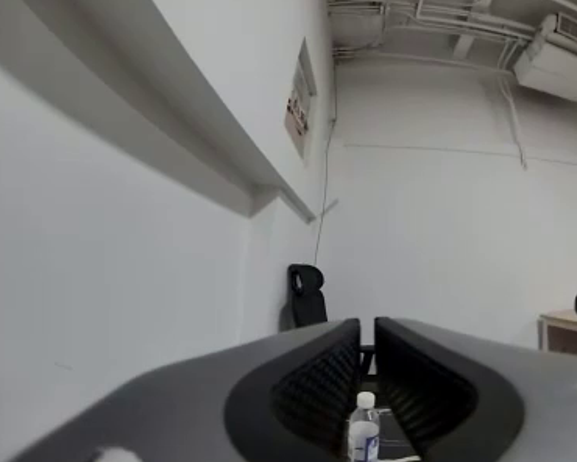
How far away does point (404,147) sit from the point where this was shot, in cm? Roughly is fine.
approximately 158 cm
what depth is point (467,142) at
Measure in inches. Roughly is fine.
approximately 57 in
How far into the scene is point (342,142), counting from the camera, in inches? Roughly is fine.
approximately 68 in
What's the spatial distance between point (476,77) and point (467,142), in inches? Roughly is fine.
approximately 32 in
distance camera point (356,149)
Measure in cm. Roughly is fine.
approximately 169 cm
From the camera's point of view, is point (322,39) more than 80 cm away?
yes
